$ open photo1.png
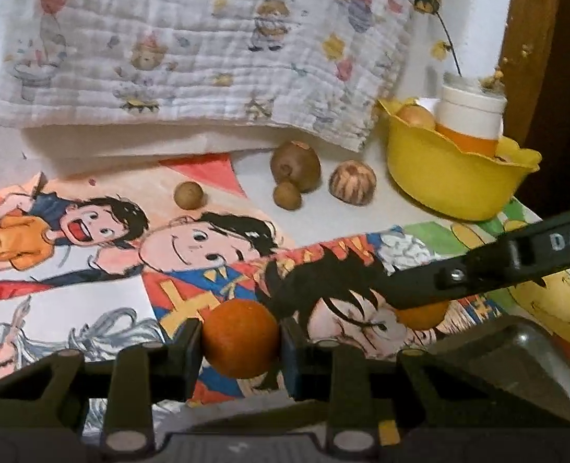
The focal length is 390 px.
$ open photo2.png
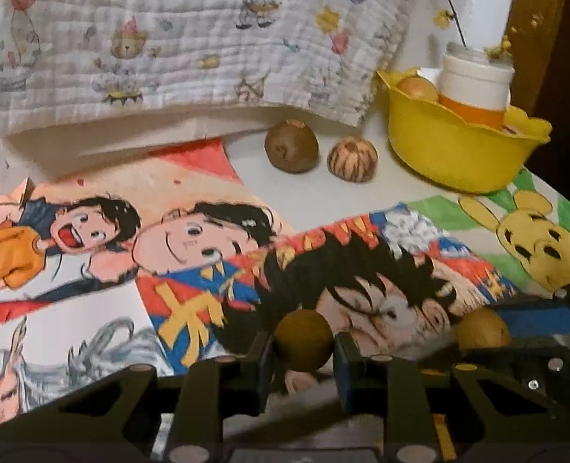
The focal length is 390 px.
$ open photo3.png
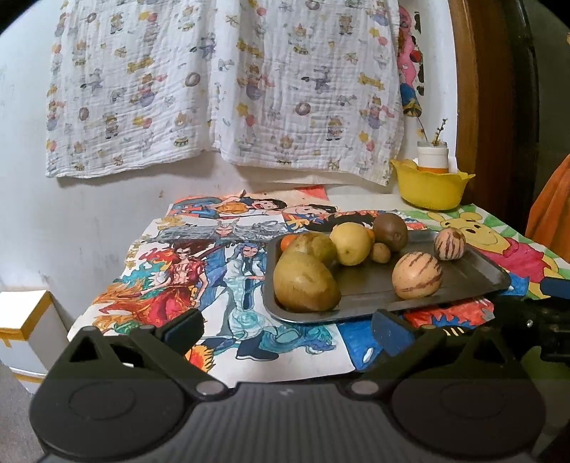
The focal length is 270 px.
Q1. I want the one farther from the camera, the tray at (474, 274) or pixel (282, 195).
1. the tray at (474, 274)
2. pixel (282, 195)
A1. 2

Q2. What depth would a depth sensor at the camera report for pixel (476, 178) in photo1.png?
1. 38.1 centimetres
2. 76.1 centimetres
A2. 1

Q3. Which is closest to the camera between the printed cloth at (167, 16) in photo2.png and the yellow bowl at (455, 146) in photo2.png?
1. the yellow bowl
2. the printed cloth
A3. 2

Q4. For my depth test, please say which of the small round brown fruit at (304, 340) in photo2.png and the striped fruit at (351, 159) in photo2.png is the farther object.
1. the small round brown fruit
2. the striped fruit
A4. 2

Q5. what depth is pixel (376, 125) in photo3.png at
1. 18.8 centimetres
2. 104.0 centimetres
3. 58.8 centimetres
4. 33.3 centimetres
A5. 3

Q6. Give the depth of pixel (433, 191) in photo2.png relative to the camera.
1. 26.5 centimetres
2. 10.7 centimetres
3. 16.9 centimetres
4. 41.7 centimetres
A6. 4

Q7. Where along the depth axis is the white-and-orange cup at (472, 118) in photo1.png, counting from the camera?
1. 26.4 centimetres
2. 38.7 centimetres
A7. 2

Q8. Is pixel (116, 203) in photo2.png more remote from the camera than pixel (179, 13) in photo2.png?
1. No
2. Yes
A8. 2

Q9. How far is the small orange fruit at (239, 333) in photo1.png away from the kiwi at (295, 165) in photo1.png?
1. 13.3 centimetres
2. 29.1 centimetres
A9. 2

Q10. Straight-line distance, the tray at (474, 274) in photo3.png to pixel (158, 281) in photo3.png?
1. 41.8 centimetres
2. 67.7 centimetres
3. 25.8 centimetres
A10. 1

